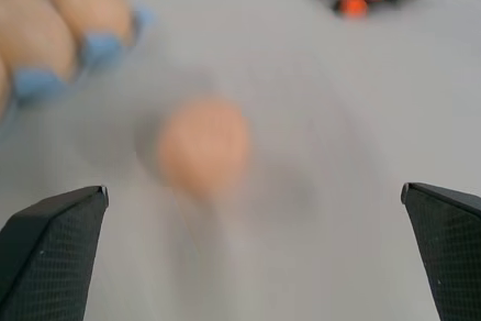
(1) Where would the tan egg be in the camera's coordinate system (x right, y up, z backward)? Give x, y, z in cm.
Solution: -9.8, 6.6, -20.0
